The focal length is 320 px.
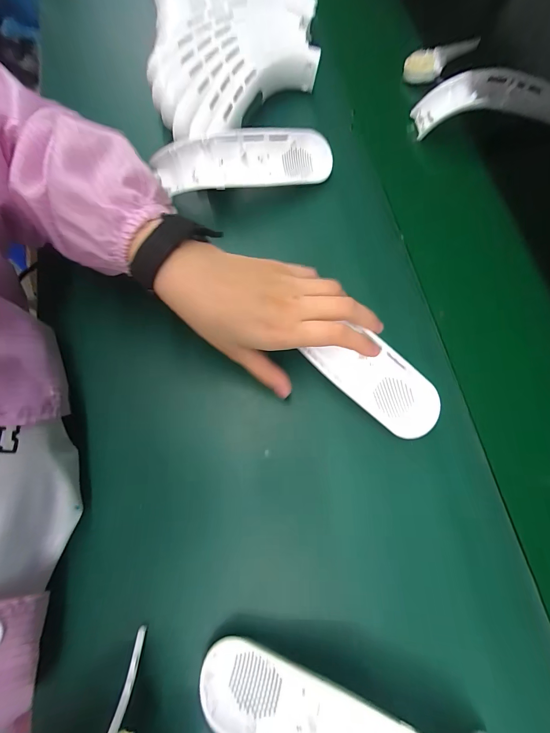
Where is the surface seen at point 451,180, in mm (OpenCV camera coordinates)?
(272, -287, 497)

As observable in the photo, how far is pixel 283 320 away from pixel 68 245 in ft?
0.581

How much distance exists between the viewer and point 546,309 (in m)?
0.604

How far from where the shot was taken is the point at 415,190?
0.509 metres

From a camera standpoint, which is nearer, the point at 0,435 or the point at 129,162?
the point at 0,435

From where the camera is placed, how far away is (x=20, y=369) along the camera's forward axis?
0.226 metres

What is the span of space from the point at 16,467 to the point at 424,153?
0.580 meters

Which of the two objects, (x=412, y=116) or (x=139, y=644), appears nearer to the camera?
(x=139, y=644)

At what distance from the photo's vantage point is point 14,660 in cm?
19.5

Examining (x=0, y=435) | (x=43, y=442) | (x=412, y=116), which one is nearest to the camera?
(x=0, y=435)

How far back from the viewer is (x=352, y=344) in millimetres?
241

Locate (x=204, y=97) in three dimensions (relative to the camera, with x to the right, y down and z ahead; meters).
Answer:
(-0.077, -0.294, 0.351)

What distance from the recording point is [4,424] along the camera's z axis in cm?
20.3

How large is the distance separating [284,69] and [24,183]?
0.325m

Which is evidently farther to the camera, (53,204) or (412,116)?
(412,116)

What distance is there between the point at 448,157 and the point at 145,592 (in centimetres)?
64.3

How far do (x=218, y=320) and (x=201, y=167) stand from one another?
0.210 metres

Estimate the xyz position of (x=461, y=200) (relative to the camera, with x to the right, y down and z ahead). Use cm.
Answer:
(30.5, -27.2, 52.6)

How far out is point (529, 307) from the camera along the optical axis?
613 millimetres

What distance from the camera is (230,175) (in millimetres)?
353

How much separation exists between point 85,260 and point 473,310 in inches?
26.76

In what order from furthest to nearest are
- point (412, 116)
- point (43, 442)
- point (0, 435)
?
point (412, 116) > point (43, 442) > point (0, 435)

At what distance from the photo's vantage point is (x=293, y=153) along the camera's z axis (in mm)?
356
